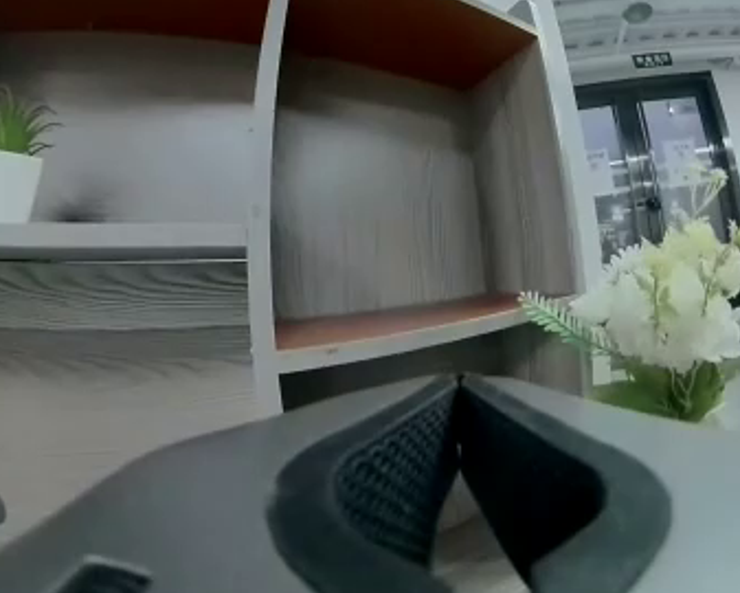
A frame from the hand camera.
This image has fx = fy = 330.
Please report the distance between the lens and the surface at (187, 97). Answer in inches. 10.1in
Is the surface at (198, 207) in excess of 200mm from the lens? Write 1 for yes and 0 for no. 1
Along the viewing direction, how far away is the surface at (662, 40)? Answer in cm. 157.0cm
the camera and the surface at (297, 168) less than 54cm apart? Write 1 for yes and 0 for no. 1
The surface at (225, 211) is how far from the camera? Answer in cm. 27.6cm
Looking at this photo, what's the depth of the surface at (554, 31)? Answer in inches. 12.7in
